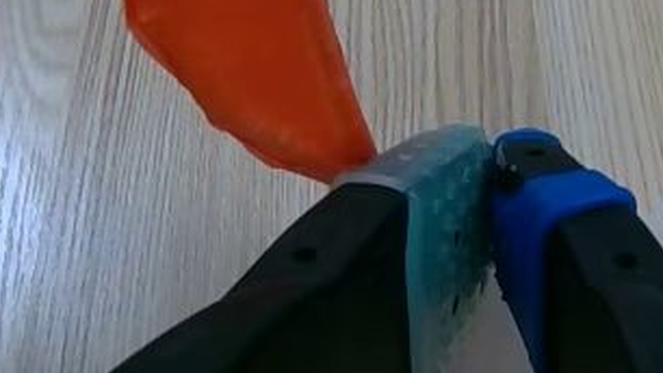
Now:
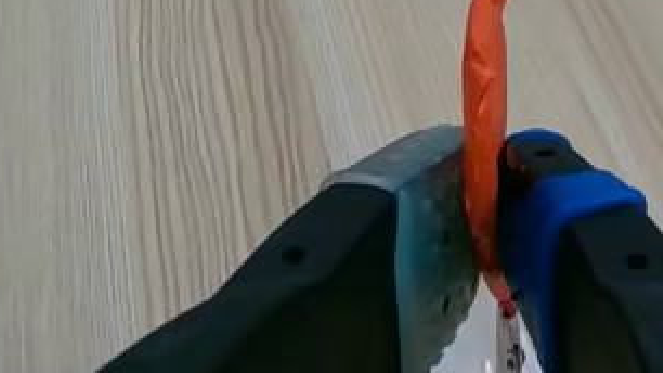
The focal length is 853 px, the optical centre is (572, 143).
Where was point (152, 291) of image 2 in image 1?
hidden
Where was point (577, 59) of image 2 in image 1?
out of view
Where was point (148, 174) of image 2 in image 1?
[344, 20]
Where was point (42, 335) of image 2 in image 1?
[224, 174]
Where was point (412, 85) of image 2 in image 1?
out of view
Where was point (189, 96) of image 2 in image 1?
out of view
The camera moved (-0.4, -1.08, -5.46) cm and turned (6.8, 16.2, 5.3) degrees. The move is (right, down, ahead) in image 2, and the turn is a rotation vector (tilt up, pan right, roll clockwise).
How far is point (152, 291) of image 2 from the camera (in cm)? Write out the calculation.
Same point in image 1: hidden, so can't triangulate
Depth ~ 31.3 cm
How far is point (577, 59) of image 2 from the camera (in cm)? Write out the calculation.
Same point in image 1: out of view, so can't triangulate
Depth ~ 47.1 cm
